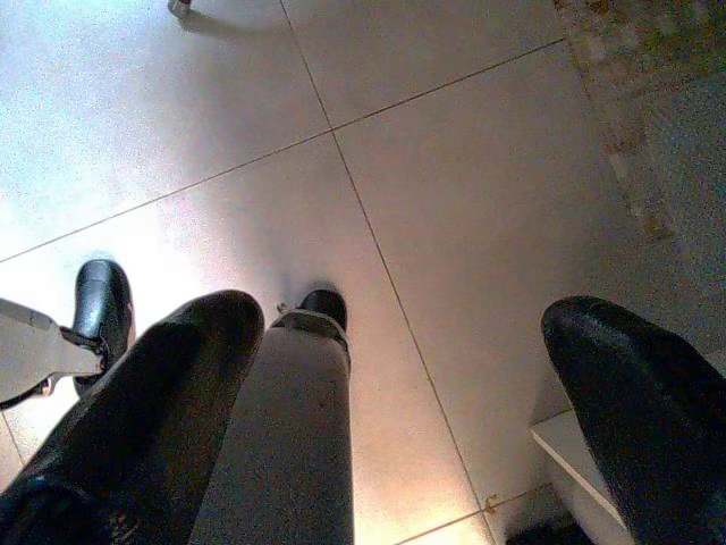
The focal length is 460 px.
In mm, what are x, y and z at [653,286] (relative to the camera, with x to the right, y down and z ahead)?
(400, 28, 623)

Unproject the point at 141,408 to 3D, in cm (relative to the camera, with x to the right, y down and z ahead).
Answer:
(-3.0, 1.9, 6.1)

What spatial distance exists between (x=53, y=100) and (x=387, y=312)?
0.524 metres

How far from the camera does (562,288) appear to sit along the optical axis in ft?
2.016

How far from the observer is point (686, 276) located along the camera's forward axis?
622 mm

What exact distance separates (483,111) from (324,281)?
30.7 centimetres

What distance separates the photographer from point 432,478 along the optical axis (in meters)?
0.630

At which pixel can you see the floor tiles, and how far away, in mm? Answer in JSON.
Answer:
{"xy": [477, 193], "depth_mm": 605}

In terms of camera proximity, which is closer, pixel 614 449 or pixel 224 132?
pixel 614 449

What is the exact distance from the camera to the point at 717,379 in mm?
65

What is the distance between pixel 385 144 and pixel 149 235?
335 mm

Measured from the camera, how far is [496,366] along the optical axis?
61.8cm

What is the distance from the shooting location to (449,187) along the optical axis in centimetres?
60.4

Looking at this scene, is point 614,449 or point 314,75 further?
point 314,75

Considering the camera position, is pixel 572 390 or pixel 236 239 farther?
pixel 236 239

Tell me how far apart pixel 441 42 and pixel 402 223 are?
24.1cm

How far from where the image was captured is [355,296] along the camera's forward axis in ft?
2.007

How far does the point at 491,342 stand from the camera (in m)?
0.615
